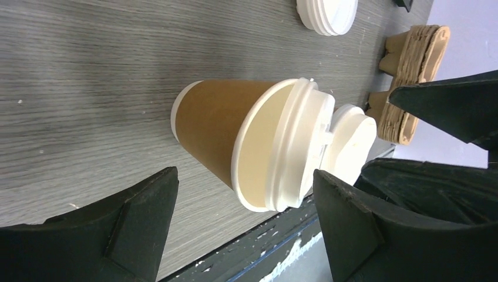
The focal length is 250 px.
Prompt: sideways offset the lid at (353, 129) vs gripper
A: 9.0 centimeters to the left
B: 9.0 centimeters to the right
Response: B

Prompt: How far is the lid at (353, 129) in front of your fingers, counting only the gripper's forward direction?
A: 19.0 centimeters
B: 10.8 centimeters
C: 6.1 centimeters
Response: C

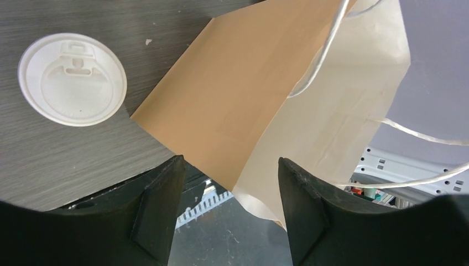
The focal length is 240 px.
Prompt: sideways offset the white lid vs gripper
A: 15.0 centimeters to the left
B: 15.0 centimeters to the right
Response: A

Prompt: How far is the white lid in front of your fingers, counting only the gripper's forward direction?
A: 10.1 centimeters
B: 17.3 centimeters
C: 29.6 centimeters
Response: A

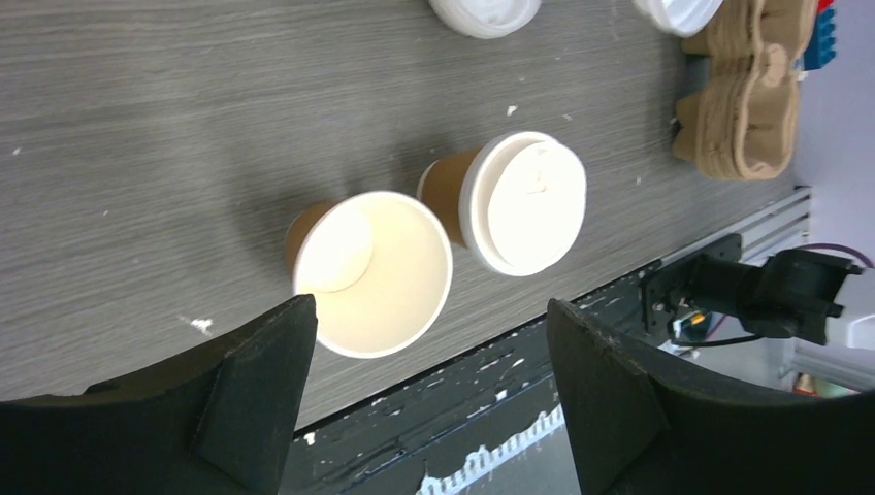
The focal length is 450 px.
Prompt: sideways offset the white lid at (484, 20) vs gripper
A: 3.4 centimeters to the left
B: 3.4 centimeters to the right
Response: B

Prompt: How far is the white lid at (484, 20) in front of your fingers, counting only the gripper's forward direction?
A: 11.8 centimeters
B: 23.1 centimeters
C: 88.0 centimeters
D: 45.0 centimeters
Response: B

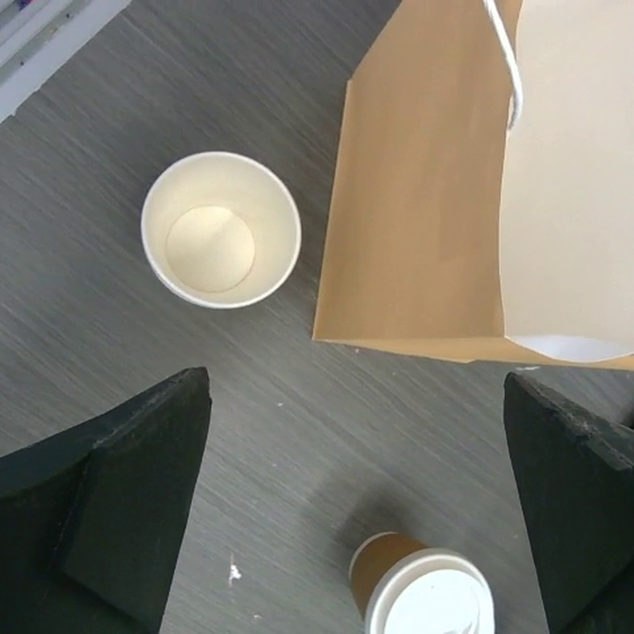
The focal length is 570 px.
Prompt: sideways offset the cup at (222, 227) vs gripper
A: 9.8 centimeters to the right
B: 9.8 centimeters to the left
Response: B

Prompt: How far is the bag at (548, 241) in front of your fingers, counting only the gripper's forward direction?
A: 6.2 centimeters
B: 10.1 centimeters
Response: A

